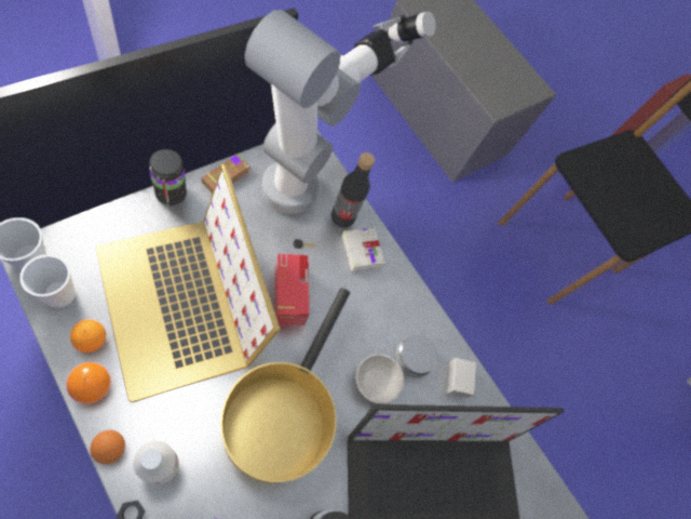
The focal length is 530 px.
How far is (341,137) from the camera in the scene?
2258 mm

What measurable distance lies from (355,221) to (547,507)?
2.374 feet

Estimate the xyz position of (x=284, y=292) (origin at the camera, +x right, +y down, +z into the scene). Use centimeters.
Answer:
(-12.2, 6.6, 105.9)

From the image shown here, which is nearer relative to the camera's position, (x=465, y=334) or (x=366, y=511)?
(x=366, y=511)

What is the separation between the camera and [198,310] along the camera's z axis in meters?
1.064

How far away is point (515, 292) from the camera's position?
2.116m

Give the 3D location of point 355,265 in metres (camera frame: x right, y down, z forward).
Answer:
(0.023, 0.013, 1.167)

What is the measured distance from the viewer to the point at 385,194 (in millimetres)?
2184

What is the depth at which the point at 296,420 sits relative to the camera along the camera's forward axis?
1024 mm

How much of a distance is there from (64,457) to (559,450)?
1.622 metres

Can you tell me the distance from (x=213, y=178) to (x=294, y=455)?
614 mm

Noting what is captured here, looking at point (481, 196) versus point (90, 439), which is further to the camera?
point (481, 196)

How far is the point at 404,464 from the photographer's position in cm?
102.3

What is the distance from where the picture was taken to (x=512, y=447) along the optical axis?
1096 mm

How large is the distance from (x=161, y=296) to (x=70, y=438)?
82.2 centimetres

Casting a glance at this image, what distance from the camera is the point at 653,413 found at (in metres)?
2.019
